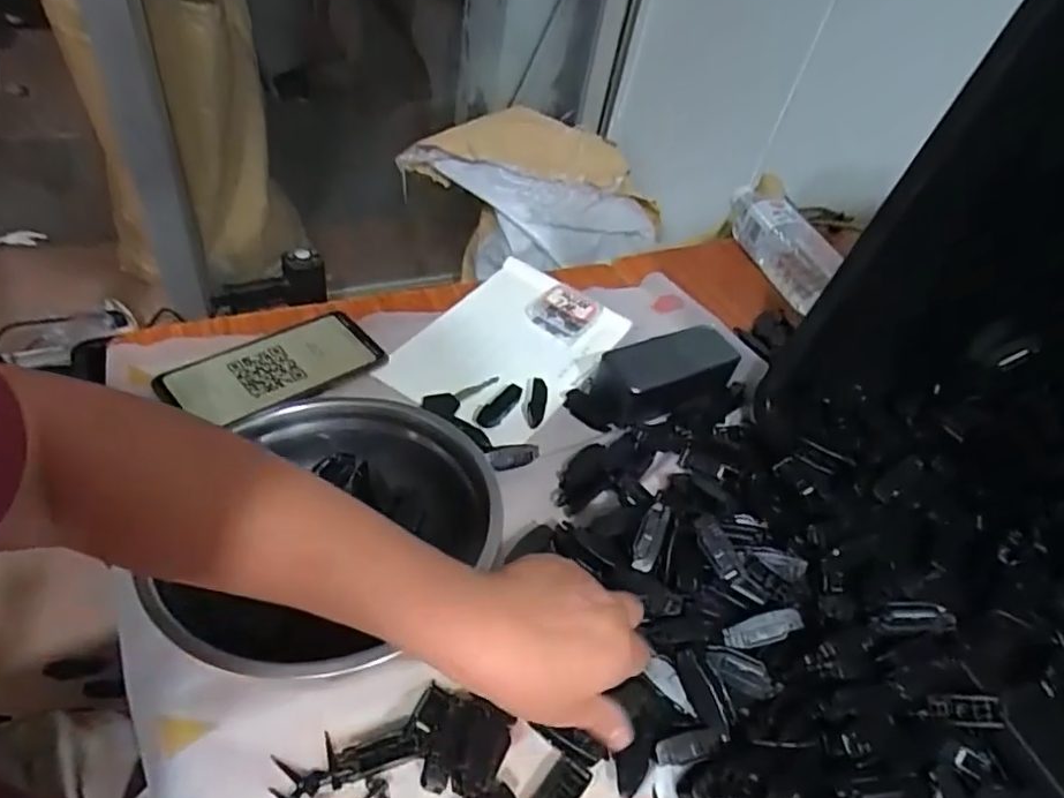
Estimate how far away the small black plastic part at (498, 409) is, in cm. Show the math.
Edges: (518, 385), (480, 427)
Physical span: about 4.8 cm
Span in the image = sqrt((518 - 480)^2 + (427 - 385)^2) = 57 px
Focal length: about 650 px
Depth = focal length * physical span / span in the image = 650 * 4.8 / 57 = 54.7 cm
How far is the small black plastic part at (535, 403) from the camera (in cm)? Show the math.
Edges: (543, 379), (529, 427)
Physical span: about 4.3 cm
Span in the image = sqrt((543 - 529)^2 + (427 - 379)^2) = 50 px
Depth = focal length * physical span / span in the image = 650 * 4.3 / 50 = 55.9 cm
